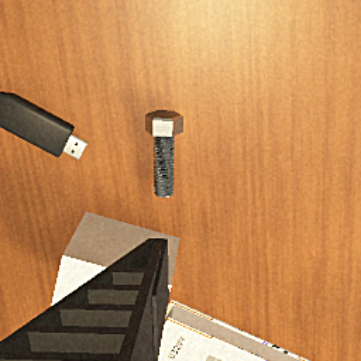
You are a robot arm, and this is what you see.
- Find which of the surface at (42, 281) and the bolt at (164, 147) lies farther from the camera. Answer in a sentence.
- The surface at (42, 281), it's more distant.
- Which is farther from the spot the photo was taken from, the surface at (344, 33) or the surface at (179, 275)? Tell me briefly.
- Farther: the surface at (179, 275)
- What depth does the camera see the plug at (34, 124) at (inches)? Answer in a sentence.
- The depth is 8.8 inches.
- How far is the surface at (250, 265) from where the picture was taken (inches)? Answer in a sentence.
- The camera is 9.7 inches from the surface at (250, 265).
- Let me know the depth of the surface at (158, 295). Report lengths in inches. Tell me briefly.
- About 4.6 inches.
